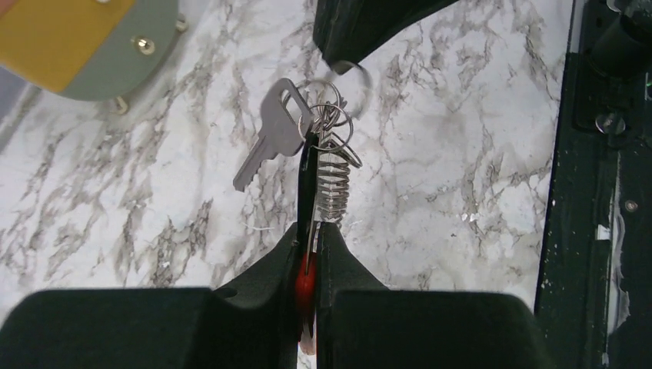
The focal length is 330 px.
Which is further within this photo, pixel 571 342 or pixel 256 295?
pixel 571 342

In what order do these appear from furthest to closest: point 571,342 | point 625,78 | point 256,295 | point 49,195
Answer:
point 49,195, point 625,78, point 571,342, point 256,295

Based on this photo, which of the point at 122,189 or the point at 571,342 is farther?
the point at 122,189

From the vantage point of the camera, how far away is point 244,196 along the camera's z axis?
0.41 metres

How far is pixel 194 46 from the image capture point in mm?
486

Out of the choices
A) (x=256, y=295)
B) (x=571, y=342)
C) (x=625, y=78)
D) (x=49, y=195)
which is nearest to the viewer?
(x=256, y=295)

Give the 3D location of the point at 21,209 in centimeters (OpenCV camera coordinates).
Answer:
(-40.2, 2.7, 43.1)

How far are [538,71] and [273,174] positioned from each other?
0.36 metres

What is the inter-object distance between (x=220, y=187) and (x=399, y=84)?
0.26m

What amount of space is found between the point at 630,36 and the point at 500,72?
0.409 feet

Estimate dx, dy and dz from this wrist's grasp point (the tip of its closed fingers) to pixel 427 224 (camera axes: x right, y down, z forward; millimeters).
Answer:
(118, 22, 223)

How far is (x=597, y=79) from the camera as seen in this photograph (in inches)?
15.65

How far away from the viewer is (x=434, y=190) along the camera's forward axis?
384 millimetres

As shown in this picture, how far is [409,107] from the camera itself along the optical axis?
0.42 metres

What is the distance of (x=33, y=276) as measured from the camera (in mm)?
400

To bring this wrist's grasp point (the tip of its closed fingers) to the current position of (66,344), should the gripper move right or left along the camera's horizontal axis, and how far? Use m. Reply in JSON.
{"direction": "left", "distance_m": 0.017}

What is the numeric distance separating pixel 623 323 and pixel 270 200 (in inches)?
15.07

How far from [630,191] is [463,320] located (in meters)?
0.45

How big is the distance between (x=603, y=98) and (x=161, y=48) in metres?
0.56

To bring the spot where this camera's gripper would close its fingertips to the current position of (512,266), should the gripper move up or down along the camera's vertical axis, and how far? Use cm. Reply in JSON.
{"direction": "down", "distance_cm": 6.4}

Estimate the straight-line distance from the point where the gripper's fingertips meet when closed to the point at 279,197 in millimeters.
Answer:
257

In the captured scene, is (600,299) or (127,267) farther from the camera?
(127,267)

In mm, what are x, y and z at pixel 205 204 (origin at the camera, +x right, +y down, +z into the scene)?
(-151, 19, 407)

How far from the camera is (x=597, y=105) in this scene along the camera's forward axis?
38.7 centimetres

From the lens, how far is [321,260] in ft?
0.32

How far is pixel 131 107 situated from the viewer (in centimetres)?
46.4

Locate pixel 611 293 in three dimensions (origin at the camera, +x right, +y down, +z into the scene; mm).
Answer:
(283, 104, 330)
